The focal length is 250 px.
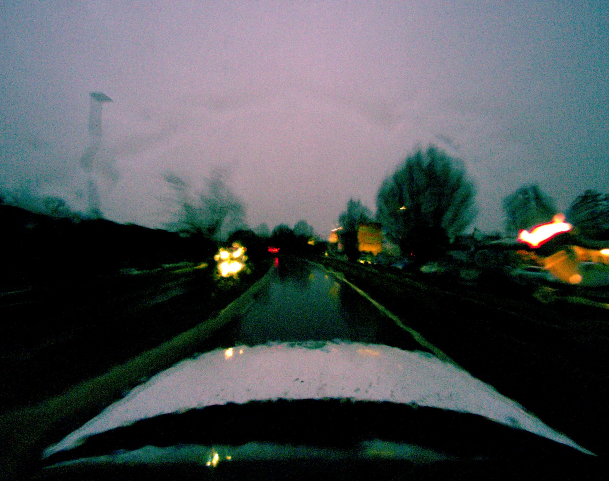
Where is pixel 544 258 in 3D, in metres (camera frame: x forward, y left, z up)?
(35.87, -34.57, -2.64)

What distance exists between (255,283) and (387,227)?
8979 millimetres

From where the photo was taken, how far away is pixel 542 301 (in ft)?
47.4

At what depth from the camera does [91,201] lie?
36.0 ft

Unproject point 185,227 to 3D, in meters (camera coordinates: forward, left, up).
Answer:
(7.19, 3.42, 0.36)

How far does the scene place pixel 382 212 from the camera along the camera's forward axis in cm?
1338

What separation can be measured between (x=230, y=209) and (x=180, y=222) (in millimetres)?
1482

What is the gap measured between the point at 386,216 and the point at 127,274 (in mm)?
13670

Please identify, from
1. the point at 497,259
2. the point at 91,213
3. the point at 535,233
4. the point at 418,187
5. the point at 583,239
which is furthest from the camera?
the point at 497,259

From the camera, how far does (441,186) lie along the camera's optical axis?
36.7 feet

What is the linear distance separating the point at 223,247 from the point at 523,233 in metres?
46.8

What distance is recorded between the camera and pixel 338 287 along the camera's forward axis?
72.7ft

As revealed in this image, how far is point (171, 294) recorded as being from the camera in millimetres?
6666

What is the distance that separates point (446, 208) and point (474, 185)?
1.68 m

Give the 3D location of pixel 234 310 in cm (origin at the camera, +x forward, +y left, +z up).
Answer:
(603, 171, -168)

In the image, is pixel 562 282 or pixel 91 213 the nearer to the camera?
pixel 91 213

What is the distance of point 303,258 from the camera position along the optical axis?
32.6m

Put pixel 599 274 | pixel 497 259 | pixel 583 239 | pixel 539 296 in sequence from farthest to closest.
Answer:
pixel 497 259, pixel 583 239, pixel 599 274, pixel 539 296

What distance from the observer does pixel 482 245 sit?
4711 cm

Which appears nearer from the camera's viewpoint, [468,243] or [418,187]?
[418,187]

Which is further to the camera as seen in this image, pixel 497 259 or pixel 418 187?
pixel 497 259

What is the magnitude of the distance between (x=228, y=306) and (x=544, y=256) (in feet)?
155

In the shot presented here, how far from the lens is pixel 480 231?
56.5 metres
